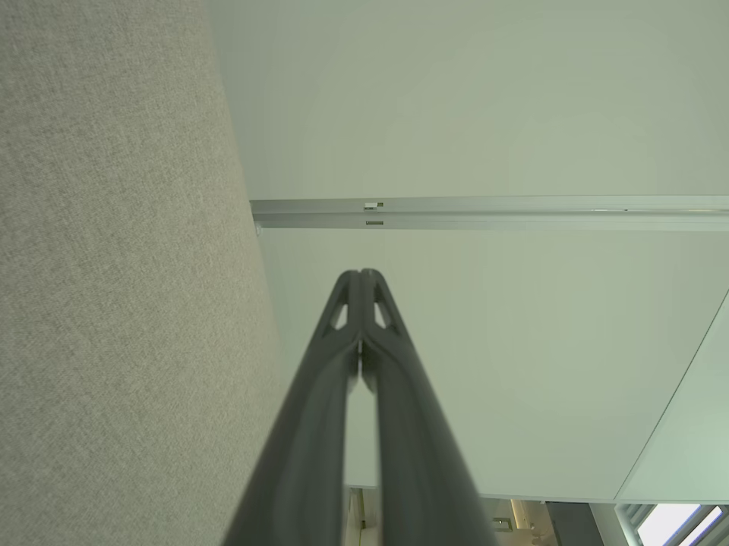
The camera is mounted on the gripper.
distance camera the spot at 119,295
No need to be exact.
192 millimetres.
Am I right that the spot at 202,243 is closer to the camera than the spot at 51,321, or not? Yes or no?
No.
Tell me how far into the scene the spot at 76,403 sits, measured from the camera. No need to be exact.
165 millimetres.
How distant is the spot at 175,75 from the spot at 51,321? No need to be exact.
182 millimetres.
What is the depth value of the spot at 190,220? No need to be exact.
264 millimetres.
